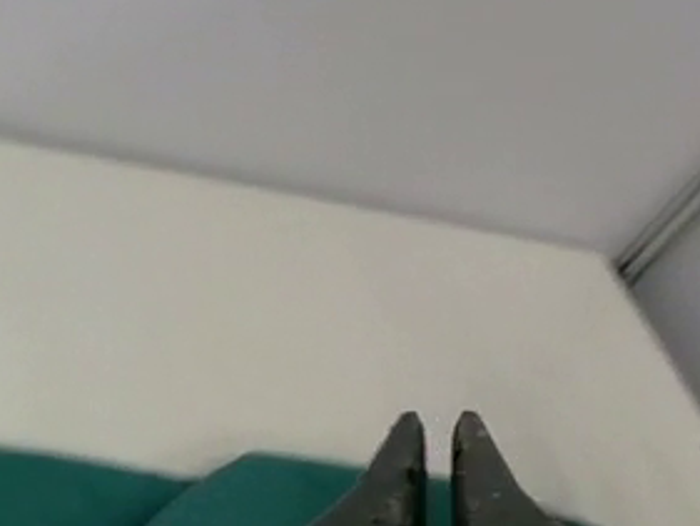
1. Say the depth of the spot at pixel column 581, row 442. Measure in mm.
~865 mm
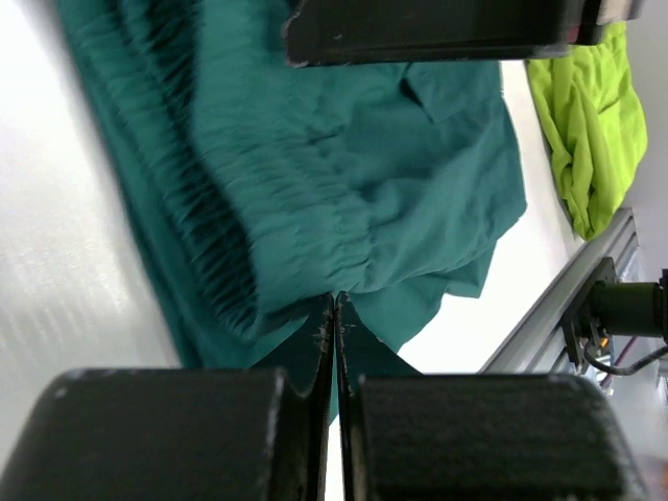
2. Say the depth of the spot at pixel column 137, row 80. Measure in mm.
~137 mm
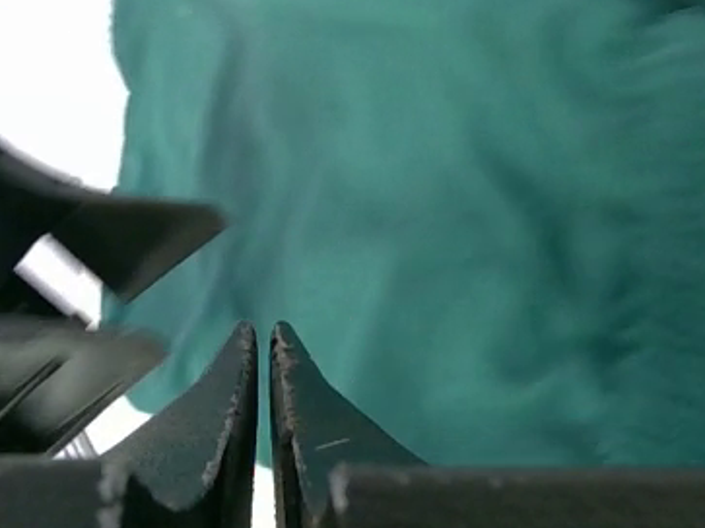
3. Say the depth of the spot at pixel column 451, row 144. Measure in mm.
~279 mm
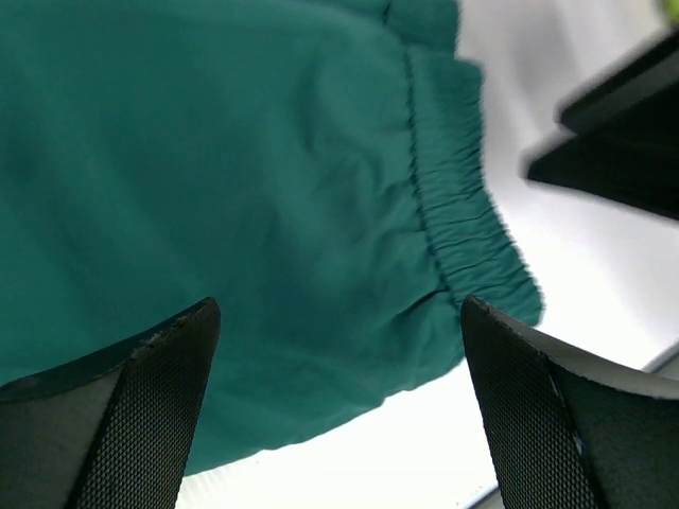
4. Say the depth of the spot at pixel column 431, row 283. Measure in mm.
~236 mm
